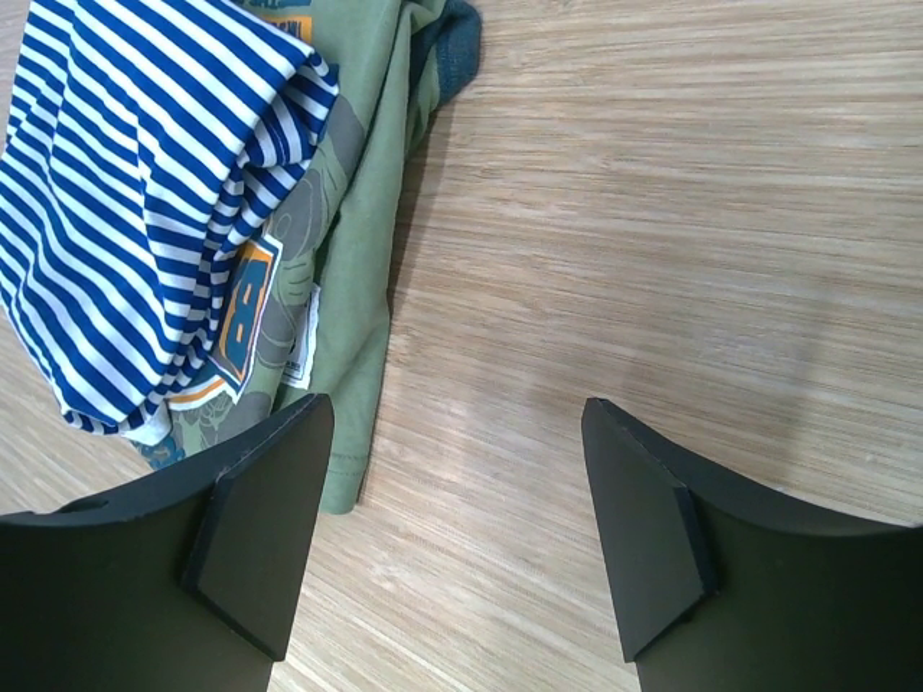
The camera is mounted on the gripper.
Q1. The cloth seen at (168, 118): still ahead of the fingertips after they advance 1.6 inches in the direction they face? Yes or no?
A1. yes

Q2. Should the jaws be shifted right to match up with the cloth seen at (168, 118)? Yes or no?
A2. no

